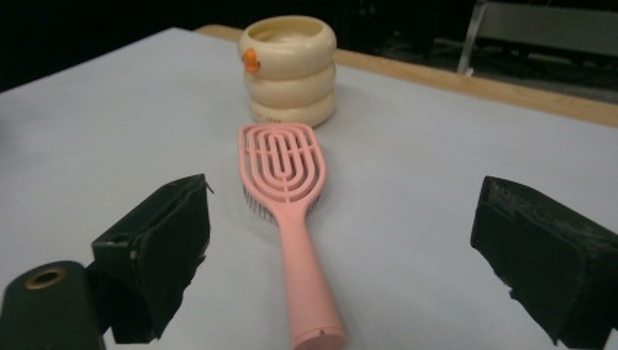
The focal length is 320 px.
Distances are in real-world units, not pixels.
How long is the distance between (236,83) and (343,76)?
0.152 meters

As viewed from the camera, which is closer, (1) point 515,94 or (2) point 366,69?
(1) point 515,94

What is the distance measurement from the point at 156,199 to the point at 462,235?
0.231 m

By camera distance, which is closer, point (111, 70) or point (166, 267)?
point (166, 267)

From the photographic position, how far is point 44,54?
68.1 cm

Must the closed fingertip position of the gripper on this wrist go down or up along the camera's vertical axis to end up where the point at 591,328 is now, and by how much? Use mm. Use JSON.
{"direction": "down", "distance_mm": 23}

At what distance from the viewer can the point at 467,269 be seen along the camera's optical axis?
0.730 ft

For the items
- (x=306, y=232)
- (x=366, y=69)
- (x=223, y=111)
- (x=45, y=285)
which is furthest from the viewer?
(x=366, y=69)

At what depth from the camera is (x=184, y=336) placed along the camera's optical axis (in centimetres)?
20.1

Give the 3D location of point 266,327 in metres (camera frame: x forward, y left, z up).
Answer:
(0.202, 0.027, -0.098)

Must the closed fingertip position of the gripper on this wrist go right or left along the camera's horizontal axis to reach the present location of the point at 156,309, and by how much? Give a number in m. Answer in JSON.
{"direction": "left", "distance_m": 0.040}

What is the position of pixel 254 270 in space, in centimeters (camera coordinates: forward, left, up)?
(23.3, 4.0, -7.0)

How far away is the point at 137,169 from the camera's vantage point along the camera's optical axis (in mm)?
325

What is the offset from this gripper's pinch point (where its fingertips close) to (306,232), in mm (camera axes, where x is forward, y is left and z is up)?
(116, 10, -35)

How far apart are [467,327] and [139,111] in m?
0.425

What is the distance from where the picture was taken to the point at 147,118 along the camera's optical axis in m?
0.397

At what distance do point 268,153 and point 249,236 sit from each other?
0.075m

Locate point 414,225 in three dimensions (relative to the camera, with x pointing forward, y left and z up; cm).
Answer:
(25.3, -8.5, -4.0)

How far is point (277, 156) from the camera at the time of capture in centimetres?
28.0

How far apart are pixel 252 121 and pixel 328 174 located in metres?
0.129

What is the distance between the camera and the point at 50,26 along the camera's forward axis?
2.218ft

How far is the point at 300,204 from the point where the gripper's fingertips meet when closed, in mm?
134

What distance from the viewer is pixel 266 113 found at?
34.1 centimetres

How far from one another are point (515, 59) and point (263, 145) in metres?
2.041

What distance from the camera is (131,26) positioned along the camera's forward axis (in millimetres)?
804

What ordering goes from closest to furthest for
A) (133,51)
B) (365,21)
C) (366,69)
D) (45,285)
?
(45,285)
(366,69)
(133,51)
(365,21)

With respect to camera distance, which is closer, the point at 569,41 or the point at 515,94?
the point at 515,94
